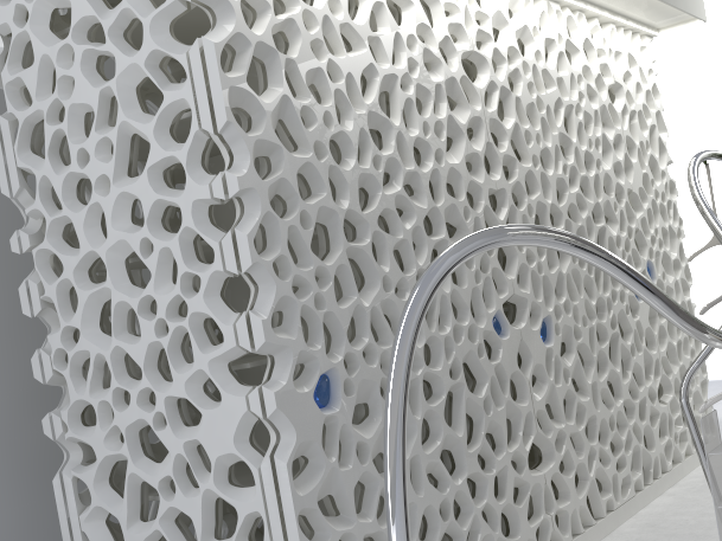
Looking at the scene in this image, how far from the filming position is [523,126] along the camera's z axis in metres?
5.81

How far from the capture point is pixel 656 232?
7370 millimetres

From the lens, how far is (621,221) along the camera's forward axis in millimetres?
6866

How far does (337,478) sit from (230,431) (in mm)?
448

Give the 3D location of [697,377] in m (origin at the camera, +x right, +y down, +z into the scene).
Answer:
(2.46, 0.78, 7.66)

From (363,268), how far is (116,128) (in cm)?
112

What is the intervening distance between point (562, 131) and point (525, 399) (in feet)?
5.73

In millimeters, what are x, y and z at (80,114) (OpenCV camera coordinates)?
(-1098, -609, 4142)

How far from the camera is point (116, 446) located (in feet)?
13.6

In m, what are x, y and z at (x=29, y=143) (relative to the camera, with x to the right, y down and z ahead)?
(-1.36, -0.52, 4.33)

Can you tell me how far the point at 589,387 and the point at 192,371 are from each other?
2863 millimetres

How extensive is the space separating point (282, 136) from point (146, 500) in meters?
1.55

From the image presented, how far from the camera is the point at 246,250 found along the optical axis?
12.1 feet

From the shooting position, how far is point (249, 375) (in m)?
4.93

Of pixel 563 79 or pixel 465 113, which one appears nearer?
pixel 465 113

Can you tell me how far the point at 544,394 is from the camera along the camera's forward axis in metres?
5.46

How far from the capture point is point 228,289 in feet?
16.3

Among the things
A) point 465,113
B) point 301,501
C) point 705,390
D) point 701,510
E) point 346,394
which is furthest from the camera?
point 705,390

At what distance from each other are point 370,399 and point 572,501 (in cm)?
186

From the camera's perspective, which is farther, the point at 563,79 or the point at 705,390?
the point at 705,390

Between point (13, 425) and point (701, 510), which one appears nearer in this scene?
point (13, 425)

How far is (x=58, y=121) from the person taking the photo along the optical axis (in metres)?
4.23

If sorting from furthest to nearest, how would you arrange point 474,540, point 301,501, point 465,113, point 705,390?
point 705,390 → point 465,113 → point 474,540 → point 301,501
